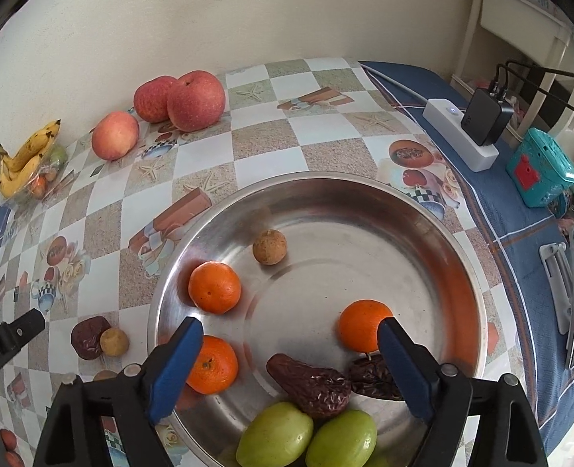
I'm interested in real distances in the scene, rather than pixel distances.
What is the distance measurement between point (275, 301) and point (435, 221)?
13.3 cm

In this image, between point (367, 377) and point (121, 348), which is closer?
point (367, 377)

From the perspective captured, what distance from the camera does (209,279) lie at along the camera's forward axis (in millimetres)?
149

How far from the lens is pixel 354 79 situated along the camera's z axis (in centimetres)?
31.0

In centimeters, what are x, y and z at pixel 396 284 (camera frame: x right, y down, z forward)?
(8.3, 3.7, 16.9)

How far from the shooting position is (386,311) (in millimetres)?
136

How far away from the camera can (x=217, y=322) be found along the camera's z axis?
0.165m

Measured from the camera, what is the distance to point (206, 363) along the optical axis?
12.3 centimetres

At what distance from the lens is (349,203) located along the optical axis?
18.6cm

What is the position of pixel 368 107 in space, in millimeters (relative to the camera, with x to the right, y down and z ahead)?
(105, -166, 278)

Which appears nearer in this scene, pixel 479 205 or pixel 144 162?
pixel 479 205

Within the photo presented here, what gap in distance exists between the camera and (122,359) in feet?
0.496

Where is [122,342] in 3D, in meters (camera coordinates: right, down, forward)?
(-0.132, 0.084, 0.148)

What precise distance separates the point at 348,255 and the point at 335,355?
0.245ft

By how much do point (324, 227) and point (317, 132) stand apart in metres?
0.110

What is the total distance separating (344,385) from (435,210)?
6.72 inches

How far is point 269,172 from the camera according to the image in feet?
0.710

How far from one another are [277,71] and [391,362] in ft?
1.288

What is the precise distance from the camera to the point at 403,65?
1.200 ft

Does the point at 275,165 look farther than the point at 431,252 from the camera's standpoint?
Yes

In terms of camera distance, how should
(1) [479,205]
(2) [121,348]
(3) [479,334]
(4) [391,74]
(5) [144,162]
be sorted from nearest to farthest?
(3) [479,334] < (2) [121,348] < (1) [479,205] < (5) [144,162] < (4) [391,74]

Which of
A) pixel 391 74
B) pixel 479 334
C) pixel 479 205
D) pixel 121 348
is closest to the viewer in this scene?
pixel 479 334

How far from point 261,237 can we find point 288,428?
12.6 cm
